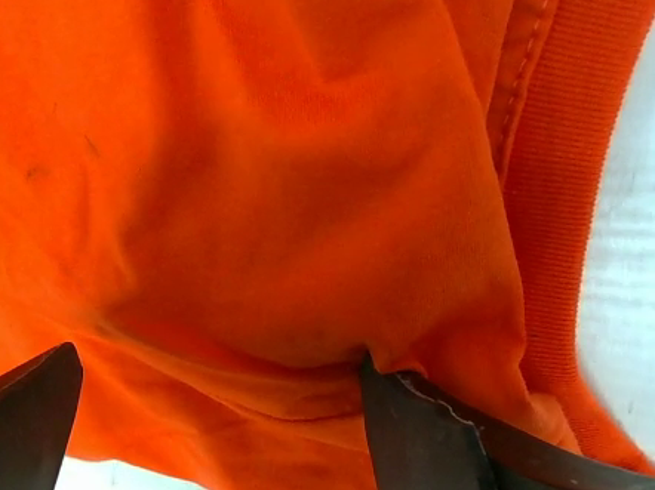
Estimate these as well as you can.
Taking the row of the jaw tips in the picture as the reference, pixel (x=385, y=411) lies below it.
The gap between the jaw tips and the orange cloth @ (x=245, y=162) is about 0.052 metres.
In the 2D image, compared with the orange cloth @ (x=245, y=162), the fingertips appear lower.
